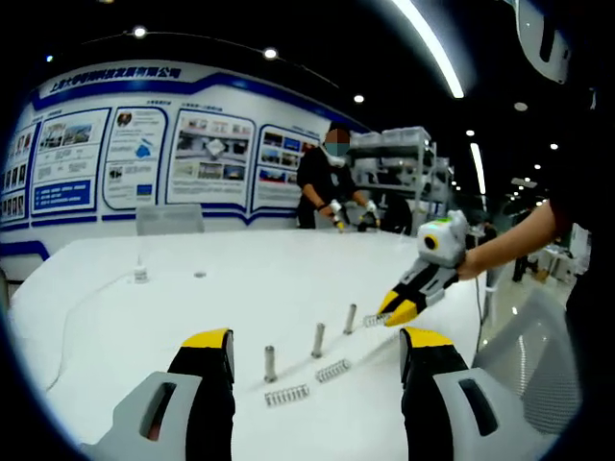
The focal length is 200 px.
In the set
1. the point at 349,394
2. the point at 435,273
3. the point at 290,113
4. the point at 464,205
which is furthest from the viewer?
the point at 464,205

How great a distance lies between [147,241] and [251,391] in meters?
0.85

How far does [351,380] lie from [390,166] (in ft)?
12.73

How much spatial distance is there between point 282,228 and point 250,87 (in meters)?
1.89

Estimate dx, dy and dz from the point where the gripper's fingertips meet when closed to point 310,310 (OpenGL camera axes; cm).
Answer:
(-1.0, -9.7, -28.4)

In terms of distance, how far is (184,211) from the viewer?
996 millimetres

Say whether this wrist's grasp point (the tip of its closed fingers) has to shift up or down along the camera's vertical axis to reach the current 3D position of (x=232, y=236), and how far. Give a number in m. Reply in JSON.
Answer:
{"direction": "up", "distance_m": 0.050}

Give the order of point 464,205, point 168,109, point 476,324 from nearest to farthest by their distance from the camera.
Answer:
point 476,324 < point 168,109 < point 464,205

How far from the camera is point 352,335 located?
12.75 inches

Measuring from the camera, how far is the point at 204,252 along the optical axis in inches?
26.84

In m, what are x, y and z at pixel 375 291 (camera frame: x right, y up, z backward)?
(0.165, -0.152, -0.519)

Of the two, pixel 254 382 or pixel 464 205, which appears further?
pixel 464 205

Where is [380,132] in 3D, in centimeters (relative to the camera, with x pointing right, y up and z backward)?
(134.5, 210.4, -362.8)

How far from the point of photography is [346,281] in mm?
570

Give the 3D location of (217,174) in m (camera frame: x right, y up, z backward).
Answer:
(-1.046, 0.660, -1.969)

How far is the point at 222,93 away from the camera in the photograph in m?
1.73

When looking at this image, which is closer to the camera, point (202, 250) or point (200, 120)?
point (202, 250)

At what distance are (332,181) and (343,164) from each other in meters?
0.18

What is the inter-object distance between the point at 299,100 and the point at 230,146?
1.21 metres

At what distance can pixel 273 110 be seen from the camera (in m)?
2.19

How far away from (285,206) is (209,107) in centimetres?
158.5

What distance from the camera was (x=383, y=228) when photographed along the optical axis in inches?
85.77

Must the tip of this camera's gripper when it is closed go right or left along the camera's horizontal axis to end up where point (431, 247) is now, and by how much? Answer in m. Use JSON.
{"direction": "right", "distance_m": 0.173}

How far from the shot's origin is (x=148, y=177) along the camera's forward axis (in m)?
1.47

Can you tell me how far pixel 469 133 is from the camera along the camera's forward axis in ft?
9.43

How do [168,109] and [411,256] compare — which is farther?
[168,109]

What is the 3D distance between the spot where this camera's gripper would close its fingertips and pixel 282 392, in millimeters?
157
